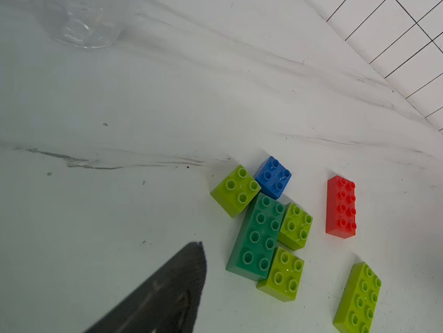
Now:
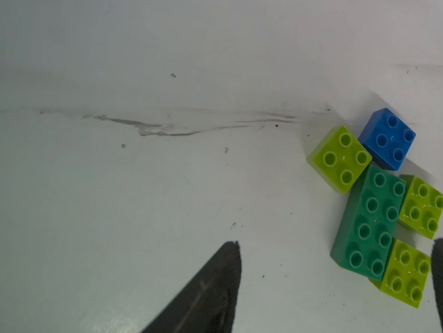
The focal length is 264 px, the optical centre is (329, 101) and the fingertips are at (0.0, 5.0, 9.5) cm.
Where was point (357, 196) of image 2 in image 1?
[249, 214]
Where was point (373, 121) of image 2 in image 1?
[262, 165]
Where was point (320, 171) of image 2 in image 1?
[220, 202]
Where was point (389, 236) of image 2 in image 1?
[273, 241]
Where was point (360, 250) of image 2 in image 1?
[251, 251]
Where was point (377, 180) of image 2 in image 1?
[265, 201]
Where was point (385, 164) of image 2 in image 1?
[270, 193]
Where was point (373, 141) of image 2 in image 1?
[262, 176]
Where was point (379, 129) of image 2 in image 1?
[266, 168]
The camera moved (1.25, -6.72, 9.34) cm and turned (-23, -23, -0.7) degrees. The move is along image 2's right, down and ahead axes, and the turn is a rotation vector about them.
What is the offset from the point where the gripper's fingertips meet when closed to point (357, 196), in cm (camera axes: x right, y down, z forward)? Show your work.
Match in image 1: (249, 214)
Lens distortion: small
Corrected for the turn = (249, 214) rotated by (23, 23, 0.7) degrees = (360, 98)
Shift in y = 98 - 196 = -98 px
Pixels from centre = 98 - 101 = -3 px
Depth = (focal length × move down - pixels from centre × move ahead) / shift = (264 × (-6.72) - (-3) × 9.34) / (-98) = (-1774.08 - (-28.02)) / (-98) = -1746.06 / (-98) = 17.8 cm
Right of the camera ≈ 1.9 cm
Down from the camera ≈ 6.1 cm
From the fingertips = (right, down, depth) - fingertips = (1.9, 6.1, 17.8) - (0.0, 5.0, 9.5) = (1.9, 1.1, 8.3) cm
Between the fingers? no
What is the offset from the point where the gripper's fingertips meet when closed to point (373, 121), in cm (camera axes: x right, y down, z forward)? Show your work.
Match in image 1: (262, 165)
Lens distortion: small, but non-square pixels can throw off triangulation
Depth ≈ 19.2 cm
Right of the camera = (x - centre x) × depth / focal length = (373 - 329) × 19.2 / 264 = 3.2 cm
Down from the camera = (y - centre y) × depth / focal length = (121 - 101) × 19.2 / 264 = 1.5 cm
From the fingertips = (right, down, depth) - fingertips = (3.2, 1.5, 19.2) - (0.0, 5.0, 9.5) = (3.2, -3.5, 9.7) cm
Between the fingers? no
